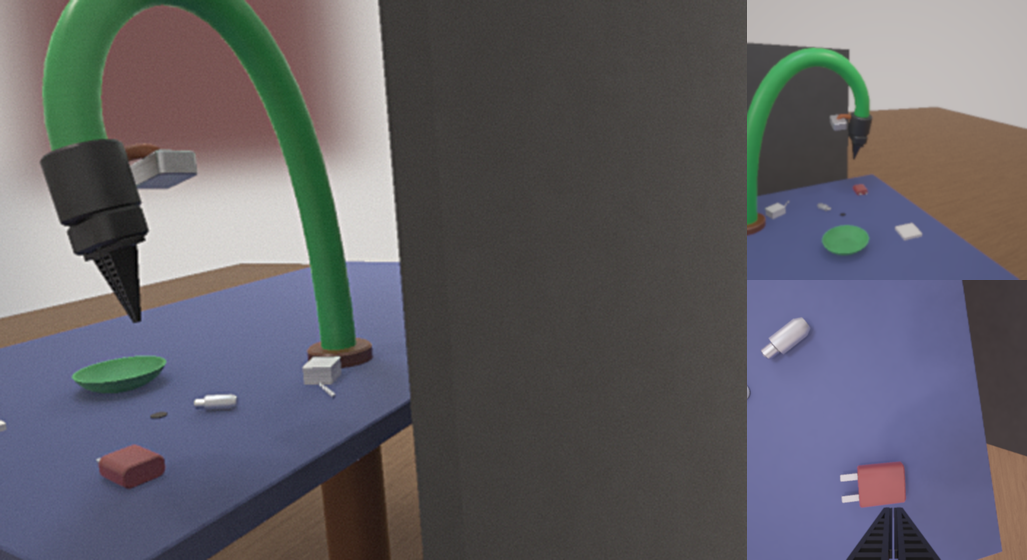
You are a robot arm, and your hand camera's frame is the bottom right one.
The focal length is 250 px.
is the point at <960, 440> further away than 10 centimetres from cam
yes
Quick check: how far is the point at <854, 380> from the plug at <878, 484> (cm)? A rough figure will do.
11
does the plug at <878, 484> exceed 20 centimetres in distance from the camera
yes
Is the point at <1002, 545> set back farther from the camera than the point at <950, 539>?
yes
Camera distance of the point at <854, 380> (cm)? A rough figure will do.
25
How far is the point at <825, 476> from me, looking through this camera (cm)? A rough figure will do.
26
